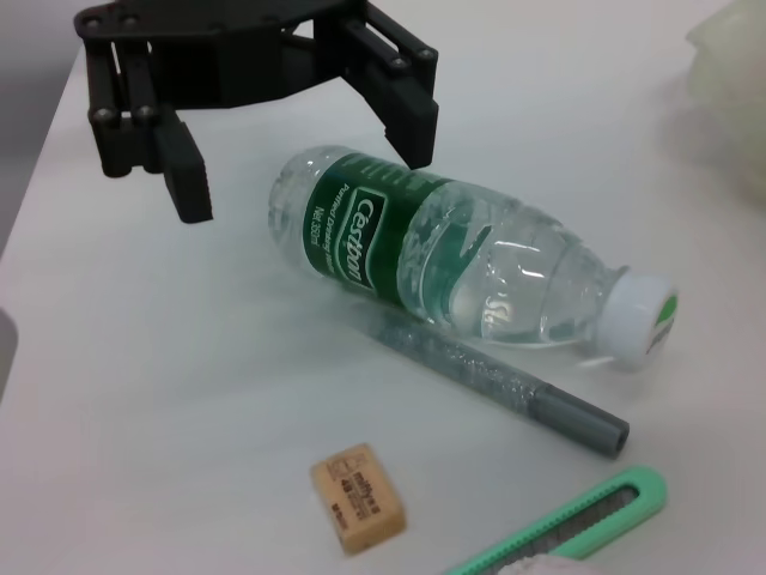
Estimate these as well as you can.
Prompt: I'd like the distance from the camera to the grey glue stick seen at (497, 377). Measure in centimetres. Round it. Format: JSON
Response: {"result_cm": 27}

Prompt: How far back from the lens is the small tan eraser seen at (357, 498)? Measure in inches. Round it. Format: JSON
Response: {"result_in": 9}

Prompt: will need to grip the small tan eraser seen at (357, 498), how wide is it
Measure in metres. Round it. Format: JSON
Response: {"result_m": 0.02}

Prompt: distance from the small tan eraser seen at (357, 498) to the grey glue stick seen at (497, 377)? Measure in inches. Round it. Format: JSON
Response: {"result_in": 3}

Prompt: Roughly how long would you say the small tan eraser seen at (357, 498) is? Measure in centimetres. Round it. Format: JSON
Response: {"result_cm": 3}

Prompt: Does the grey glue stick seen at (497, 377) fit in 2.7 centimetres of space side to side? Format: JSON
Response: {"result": true}

